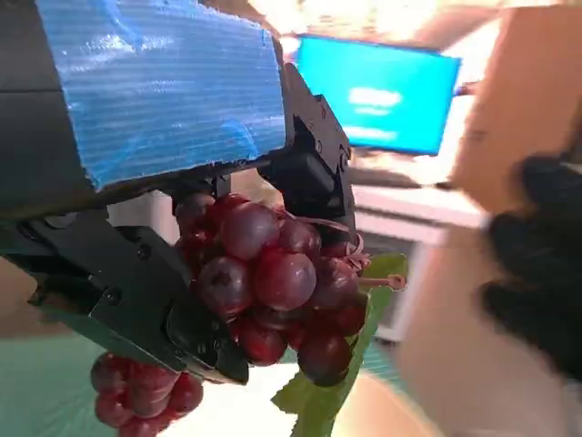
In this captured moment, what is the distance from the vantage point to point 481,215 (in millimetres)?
1140

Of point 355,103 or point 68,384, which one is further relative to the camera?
point 355,103

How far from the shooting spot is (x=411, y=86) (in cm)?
119.3

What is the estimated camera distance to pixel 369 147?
1.28 m

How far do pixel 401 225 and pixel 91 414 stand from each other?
1038 mm

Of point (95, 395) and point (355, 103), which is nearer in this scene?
point (95, 395)

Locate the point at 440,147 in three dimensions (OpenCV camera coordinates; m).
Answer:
(0.536, -0.262, 1.262)

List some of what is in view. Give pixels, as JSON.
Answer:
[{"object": "green leaf", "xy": [331, 392]}, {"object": "grapes", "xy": [273, 282]}]

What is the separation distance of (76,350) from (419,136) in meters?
1.19

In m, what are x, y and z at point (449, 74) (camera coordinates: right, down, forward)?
(0.528, -0.484, 1.169)

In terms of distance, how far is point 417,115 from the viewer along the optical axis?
4.025ft

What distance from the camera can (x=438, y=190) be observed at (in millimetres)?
1364

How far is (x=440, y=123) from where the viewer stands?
1.23 metres

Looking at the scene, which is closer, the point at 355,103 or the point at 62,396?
the point at 62,396

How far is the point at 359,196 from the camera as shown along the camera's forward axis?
116.3cm

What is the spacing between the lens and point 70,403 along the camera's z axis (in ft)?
1.09

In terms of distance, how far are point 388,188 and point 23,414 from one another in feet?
3.86

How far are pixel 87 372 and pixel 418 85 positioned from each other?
47.65 inches
